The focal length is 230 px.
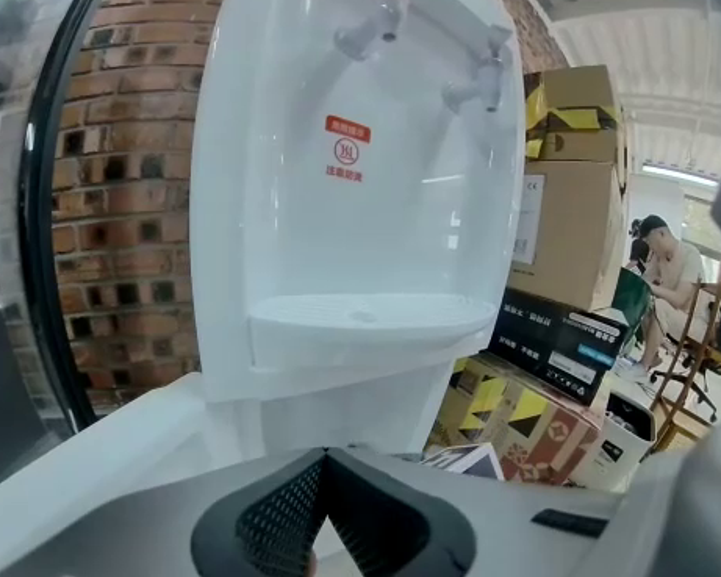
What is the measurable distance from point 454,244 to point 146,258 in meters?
0.500

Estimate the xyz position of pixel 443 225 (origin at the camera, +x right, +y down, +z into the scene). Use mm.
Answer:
(83, -63, 233)

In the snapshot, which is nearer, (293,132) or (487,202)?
(293,132)

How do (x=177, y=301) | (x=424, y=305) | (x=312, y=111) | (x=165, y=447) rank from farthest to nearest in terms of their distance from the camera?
(x=177, y=301) → (x=424, y=305) → (x=312, y=111) → (x=165, y=447)

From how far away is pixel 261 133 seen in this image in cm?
12.5

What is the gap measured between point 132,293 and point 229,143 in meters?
0.438

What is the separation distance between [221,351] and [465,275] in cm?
24.2

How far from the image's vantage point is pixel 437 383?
1.058 ft

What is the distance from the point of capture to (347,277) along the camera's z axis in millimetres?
184

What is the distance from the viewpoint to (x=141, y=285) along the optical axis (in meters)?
0.339

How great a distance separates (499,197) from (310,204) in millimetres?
207

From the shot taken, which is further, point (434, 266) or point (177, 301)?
point (177, 301)

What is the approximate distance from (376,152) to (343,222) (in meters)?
0.064

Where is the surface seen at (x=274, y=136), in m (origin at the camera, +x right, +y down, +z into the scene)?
(-0.052, -0.099, 0.134)

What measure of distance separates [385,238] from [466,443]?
1.681 feet

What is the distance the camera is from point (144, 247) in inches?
13.12

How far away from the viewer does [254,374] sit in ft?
0.437

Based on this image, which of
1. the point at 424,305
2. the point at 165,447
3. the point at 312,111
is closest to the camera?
the point at 165,447

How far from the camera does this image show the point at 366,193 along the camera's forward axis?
0.181 meters

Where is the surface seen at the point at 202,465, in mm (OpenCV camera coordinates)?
(-117, 131, 123)

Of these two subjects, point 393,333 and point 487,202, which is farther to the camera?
point 487,202

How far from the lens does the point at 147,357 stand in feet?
1.183

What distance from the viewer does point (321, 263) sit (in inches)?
6.74
